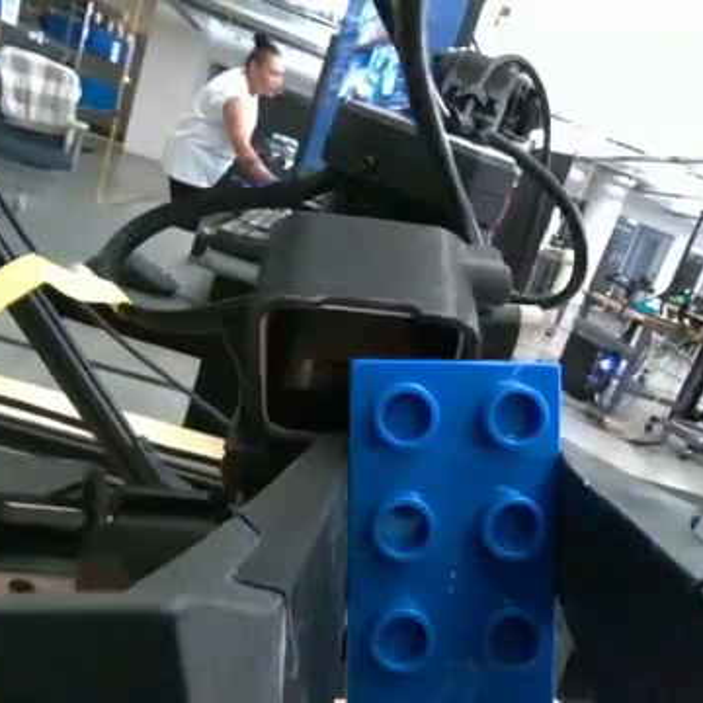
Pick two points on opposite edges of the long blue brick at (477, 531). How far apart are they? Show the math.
Real size ≈ 3.0 cm
Endpoints: (350, 530), (553, 533)
Apparent size = sqrt((553 - 350)^2 + (533 - 530)^2) = 203 px
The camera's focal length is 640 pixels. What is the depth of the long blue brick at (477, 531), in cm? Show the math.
Distance = focal length * real size / apparent size = 640 * 3.0 / 203 = 9.5 cm
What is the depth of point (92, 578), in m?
0.130
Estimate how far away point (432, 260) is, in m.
0.140
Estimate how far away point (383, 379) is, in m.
0.094
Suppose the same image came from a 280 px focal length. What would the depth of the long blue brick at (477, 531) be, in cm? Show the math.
Distance = focal length * real size / apparent size = 280 * 3.0 / 203 = 4.1 cm
